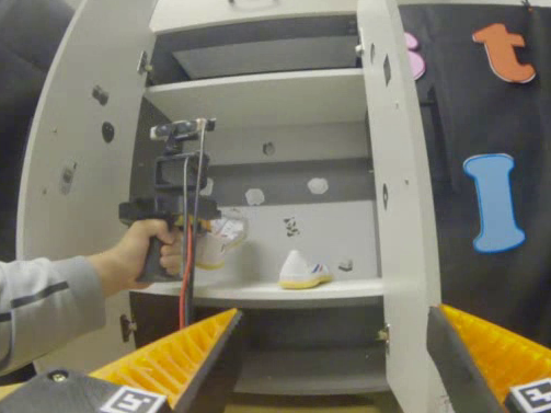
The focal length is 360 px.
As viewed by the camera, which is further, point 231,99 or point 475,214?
point 475,214

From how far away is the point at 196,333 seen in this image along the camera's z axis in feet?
0.444

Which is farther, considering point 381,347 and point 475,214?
point 475,214

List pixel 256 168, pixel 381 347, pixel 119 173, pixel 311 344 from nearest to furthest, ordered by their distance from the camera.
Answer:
pixel 119 173 < pixel 381 347 < pixel 311 344 < pixel 256 168

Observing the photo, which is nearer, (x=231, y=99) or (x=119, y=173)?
(x=119, y=173)

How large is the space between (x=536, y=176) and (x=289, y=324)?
85.2cm

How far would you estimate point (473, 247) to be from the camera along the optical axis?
880 mm

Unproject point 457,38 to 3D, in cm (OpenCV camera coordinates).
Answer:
(61.5, -65.1, 95.7)

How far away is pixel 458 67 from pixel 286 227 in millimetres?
804

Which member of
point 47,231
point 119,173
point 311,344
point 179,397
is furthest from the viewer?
point 311,344

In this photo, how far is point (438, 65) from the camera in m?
0.968

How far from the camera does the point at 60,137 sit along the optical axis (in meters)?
0.449

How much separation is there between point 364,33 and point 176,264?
22.02 inches

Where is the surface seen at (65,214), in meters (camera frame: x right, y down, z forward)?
(-0.320, 0.023, 0.464)

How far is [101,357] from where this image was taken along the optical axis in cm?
49.5

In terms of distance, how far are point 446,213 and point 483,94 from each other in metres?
0.453

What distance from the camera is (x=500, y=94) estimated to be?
2.909 feet

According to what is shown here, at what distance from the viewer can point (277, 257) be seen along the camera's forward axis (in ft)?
2.908

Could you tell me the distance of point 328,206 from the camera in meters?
0.885

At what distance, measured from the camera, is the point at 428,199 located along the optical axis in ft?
1.068

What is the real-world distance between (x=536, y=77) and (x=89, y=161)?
127.1cm

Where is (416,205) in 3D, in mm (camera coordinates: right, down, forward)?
(143, 1, 335)

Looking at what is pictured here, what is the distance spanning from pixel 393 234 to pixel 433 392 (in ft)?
0.804
